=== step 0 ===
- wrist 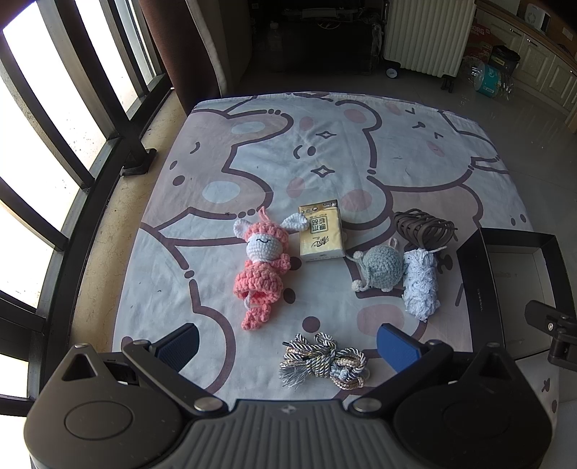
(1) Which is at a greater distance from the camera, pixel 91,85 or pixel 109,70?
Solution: Pixel 109,70
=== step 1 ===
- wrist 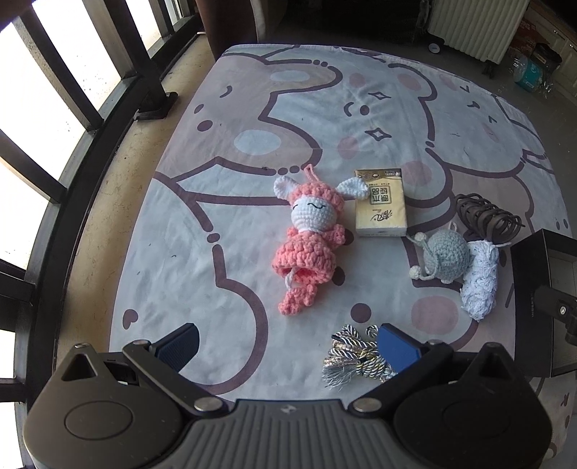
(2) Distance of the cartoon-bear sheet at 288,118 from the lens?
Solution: Around 34.6 centimeters
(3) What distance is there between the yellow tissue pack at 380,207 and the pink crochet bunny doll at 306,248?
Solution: Around 9.8 centimeters
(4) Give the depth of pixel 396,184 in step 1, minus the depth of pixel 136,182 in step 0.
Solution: -26.2 centimeters
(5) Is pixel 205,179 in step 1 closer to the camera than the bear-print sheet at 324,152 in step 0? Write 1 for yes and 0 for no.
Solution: 1
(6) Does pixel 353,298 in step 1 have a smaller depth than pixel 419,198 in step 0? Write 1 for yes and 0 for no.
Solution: 1
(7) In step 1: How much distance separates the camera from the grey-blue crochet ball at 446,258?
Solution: Around 23.1 centimeters
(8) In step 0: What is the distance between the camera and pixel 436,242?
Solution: Around 30.1 centimeters
